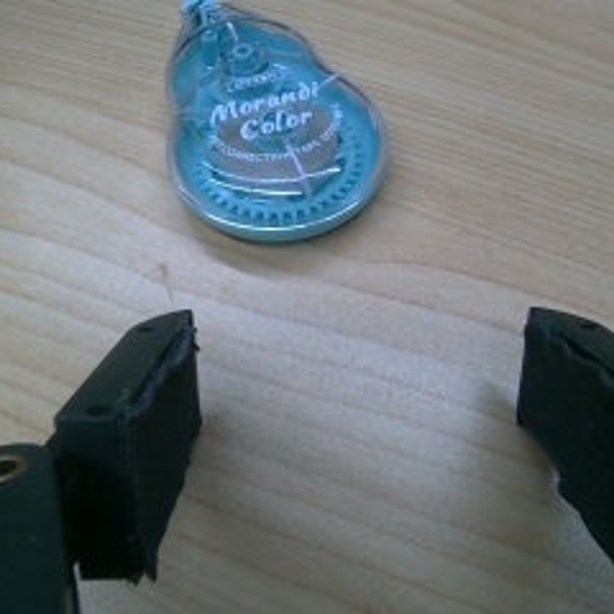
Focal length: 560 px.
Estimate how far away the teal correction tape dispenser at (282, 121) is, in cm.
13.8
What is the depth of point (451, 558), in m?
0.10
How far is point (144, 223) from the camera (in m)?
0.13
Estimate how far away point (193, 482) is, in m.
0.10
